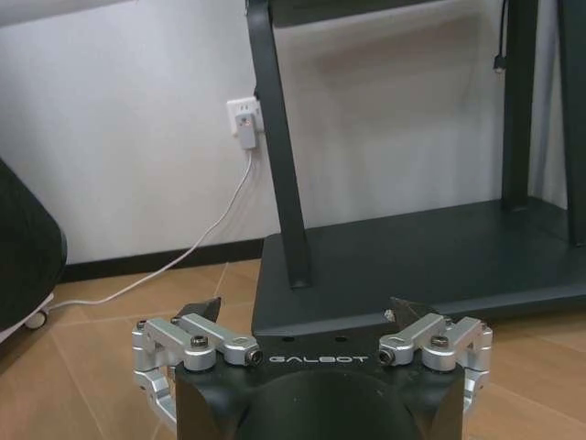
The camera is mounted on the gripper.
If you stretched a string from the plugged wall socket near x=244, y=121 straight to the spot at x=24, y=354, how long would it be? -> ~713 millimetres.
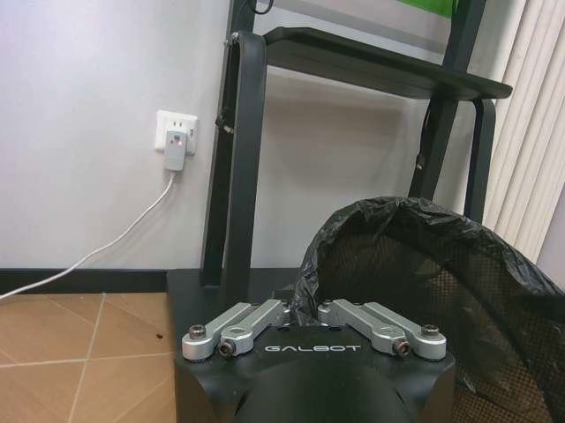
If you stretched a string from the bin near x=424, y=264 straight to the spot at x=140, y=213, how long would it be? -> ~681 millimetres.
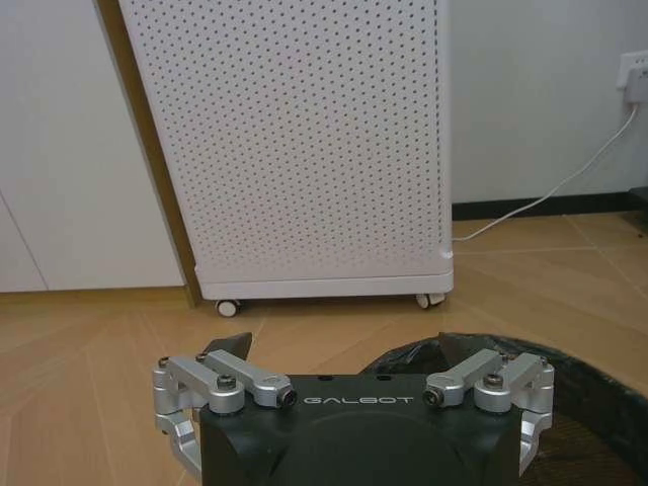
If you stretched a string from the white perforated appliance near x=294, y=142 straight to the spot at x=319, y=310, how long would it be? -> ~386 millimetres.
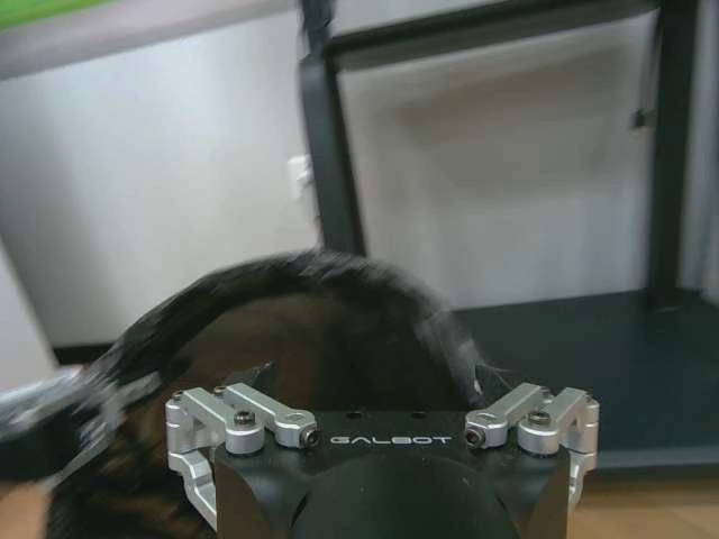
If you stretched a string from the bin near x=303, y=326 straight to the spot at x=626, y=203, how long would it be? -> ~764 millimetres.
